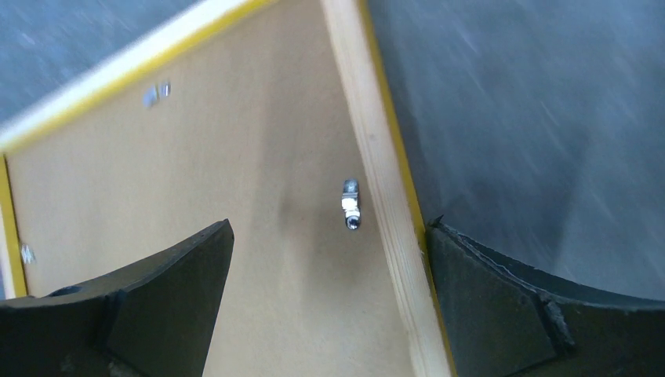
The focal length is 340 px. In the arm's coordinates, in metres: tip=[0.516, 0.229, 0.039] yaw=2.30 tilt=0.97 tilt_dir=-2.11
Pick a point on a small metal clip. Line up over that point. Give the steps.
Small metal clip: pixel (352, 192)
Spot straight below the gripper: (343, 224)
Gap right in the picture ≈ 0.006 m
Gap up in the picture ≈ 0.015 m
Picture right, in the arm's axes = (cos(yaw), sin(yaw)) = (cos(2.30), sin(2.30)) = (-0.666, 0.746)
Picture up, in the arm's axes = (-sin(yaw), cos(yaw)) = (-0.746, -0.666)
Move = gap right × picture right + gap up × picture up = 0.006 × (-0.666, 0.746) + 0.015 × (-0.746, -0.666) = (-0.015, -0.006) m
Goal = tip + move = (0.516, 0.229) + (-0.015, -0.006) = (0.501, 0.223) m
Distance to move = √((-0.015)² + (-0.006)²) = 0.016 m
Lined up before the move (within 0.02 m)? 0.016 < 0.02, so yes
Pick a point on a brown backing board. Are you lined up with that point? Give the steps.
Brown backing board: pixel (238, 152)
Spot straight below the gripper: (343, 224)
Gap right in the picture ≈ -0.064 m
Gap up in the picture ≈ 0.038 m
Picture right, in the arm's axes = (cos(yaw), sin(yaw)) = (cos(2.30), sin(2.30)) = (-0.666, 0.746)
Picture up, in the arm's axes = (-sin(yaw), cos(yaw)) = (-0.746, -0.666)
Move = gap right × picture right + gap up × picture up = -0.064 × (-0.666, 0.746) + 0.038 × (-0.746, -0.666) = (0.014, -0.073) m
Goal = tip + move = (0.516, 0.229) + (0.014, -0.073) = (0.530, 0.156) m
Distance to move = √(0.014² + (-0.073)²) = 0.074 m
Lined up (within 0.02 m)? 0.074 ≥ 0.02, so no
